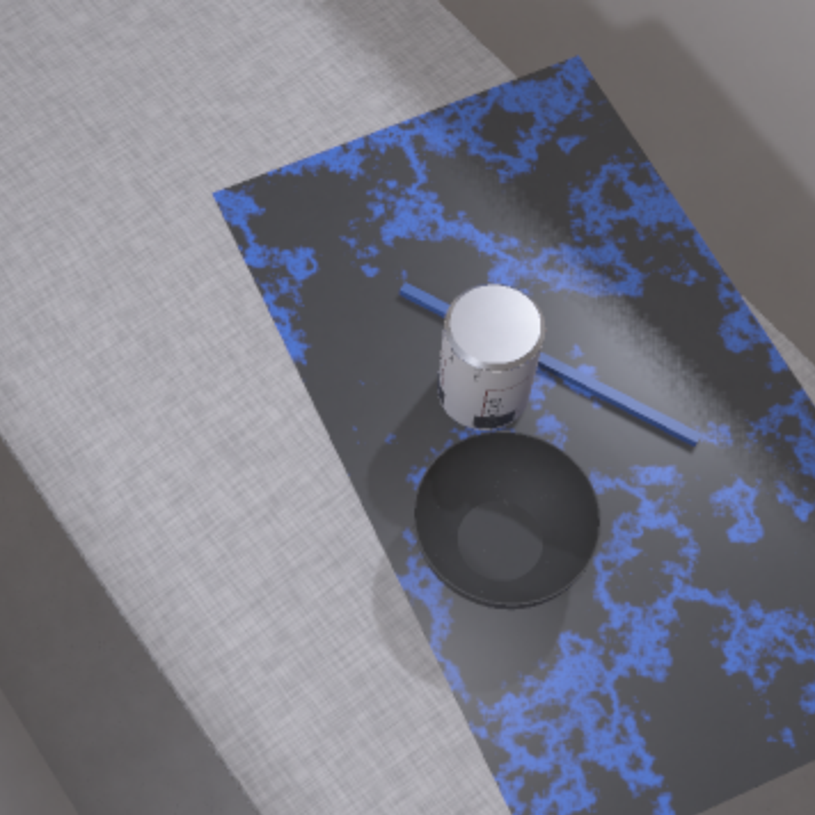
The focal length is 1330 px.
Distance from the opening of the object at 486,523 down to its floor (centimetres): 5.2
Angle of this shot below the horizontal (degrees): 64
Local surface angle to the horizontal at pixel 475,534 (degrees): 0
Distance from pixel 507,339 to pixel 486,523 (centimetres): 14.8
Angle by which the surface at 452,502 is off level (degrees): 40
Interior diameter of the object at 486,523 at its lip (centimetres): 13.3
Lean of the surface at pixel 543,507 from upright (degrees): 54
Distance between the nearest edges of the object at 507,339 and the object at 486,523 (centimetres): 2.4
